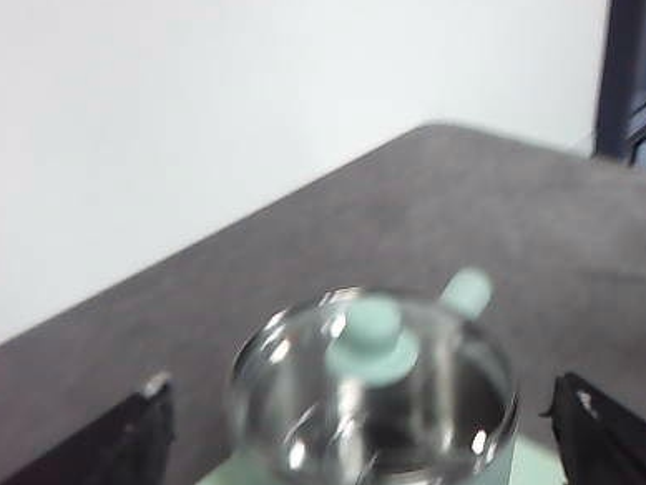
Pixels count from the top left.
Q: Camera-to-pixel (140, 42) range? [millimetres]
A: 725 millimeters
Q: i need the depth for pixel (452, 67)
[millimetres]
A: 1138 millimeters
Q: What's the distance to pixel (475, 357) from the camera position? [millimetres]
A: 450 millimeters
Q: pixel (215, 14) further from lens than pixel (495, 92)
A: no
Q: So how far away from us is pixel (92, 372) in this picture? [millimetres]
A: 666 millimeters
